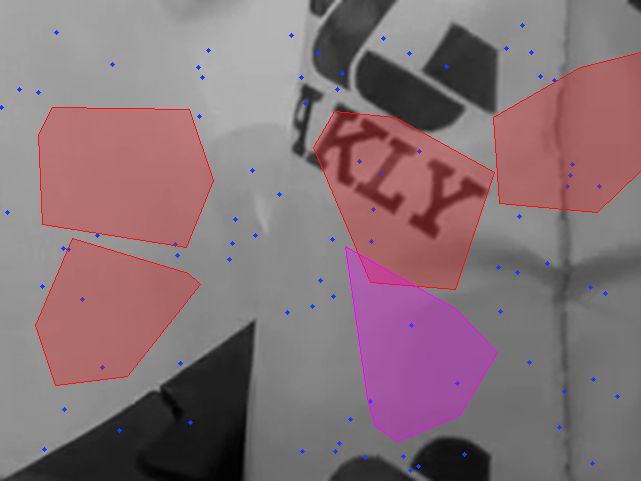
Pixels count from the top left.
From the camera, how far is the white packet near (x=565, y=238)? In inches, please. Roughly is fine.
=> 2
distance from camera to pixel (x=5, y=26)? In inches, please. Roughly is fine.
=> 7
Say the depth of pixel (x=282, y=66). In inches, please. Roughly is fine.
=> 12
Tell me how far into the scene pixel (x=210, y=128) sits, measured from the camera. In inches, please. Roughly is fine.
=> 12
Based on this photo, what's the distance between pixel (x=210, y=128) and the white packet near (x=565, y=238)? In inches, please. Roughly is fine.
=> 10
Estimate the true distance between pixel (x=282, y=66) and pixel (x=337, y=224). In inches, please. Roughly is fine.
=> 10
